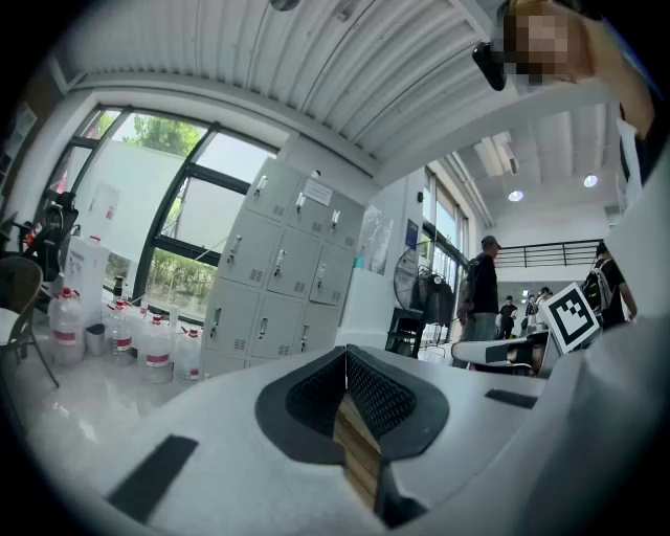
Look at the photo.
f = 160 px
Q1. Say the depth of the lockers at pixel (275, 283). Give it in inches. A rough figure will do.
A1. It's roughly 38 inches from the lens.

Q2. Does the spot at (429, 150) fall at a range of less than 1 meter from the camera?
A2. no

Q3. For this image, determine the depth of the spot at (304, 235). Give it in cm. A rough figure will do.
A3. That's 107 centimeters.

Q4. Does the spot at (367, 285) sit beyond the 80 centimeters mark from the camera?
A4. yes

